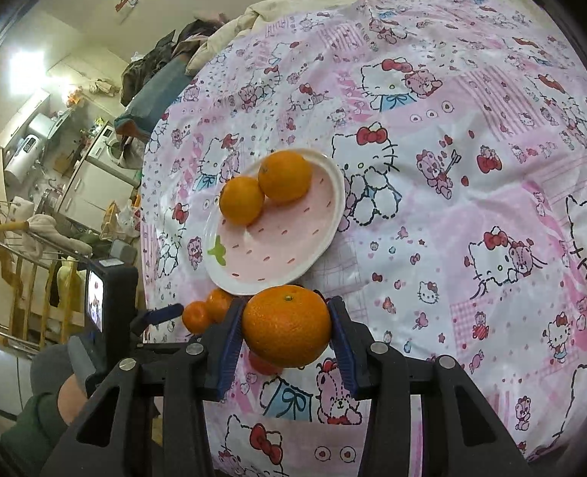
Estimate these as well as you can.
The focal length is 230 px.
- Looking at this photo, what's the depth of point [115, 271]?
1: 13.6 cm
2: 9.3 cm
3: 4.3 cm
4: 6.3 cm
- 1
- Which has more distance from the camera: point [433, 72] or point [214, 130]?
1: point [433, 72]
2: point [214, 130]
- 2
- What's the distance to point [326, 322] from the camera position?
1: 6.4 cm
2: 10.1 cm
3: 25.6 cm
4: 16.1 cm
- 2
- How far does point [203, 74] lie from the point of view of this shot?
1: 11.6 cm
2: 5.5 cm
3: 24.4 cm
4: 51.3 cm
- 4
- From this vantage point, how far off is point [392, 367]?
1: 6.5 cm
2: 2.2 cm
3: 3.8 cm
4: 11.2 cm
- 1
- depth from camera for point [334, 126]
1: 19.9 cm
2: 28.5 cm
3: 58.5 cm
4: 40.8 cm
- 2
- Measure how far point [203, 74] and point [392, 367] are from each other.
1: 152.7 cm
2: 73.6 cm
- 2
